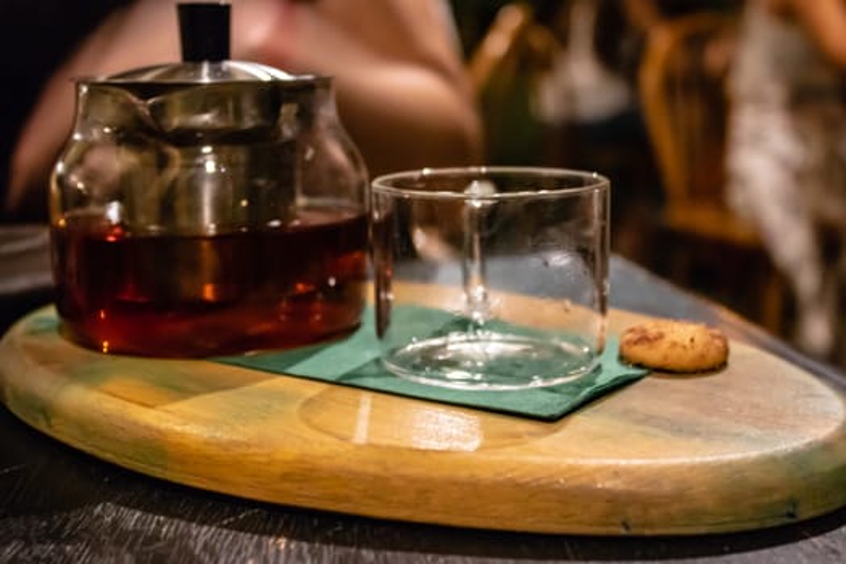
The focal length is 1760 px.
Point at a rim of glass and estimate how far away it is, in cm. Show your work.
Pixel: (490, 171)
Edges: (371, 182), (608, 181)
Apparent size = sqrt((608 - 371)^2 + (182 - 181)^2) = 237 px
Physical size ≈ 7.8 cm
Distance from the camera = focal length * physical size / apparent size = 1760 * 7.8 / 237 = 57.9 cm
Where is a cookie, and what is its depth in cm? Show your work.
Pixel: (674, 345)
Edges: (621, 342), (727, 350)
Apparent size = sqrt((727 - 621)^2 + (350 - 342)^2) = 106 px
Physical size ≈ 3.4 cm
Distance from the camera = focal length * physical size / apparent size = 1760 * 3.4 / 106 = 56.5 cm
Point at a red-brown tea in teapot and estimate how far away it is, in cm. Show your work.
Pixel: (211, 286)
Edges: (60, 292), (366, 273)
Apparent size = sqrt((366 - 60)^2 + (292 - 273)^2) = 307 px
Physical size ≈ 10.1 cm
Distance from the camera = focal length * physical size / apparent size = 1760 * 10.1 / 307 = 57.9 cm
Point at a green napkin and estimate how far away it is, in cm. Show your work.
Pixel: (376, 377)
Edges: (215, 358), (640, 377)
Apparent size = sqrt((640 - 215)^2 + (377 - 358)^2) = 425 px
Physical size ≈ 13.5 cm
Distance from the camera = focal length * physical size / apparent size = 1760 * 13.5 / 425 = 55.9 cm
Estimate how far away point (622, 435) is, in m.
0.50
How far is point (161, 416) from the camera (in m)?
0.52
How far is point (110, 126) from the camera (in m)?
0.59
